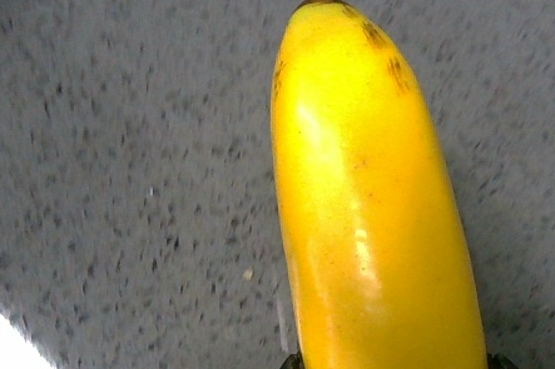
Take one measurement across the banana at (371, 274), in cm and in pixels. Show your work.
True span ≈ 3.3 cm
Opposite edges: (290, 281), (470, 267)
Apparent span = √((470 - 290)² + (281 - 267)²) = 181 px
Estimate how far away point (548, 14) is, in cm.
17.2
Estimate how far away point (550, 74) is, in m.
0.167
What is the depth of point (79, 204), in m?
0.133
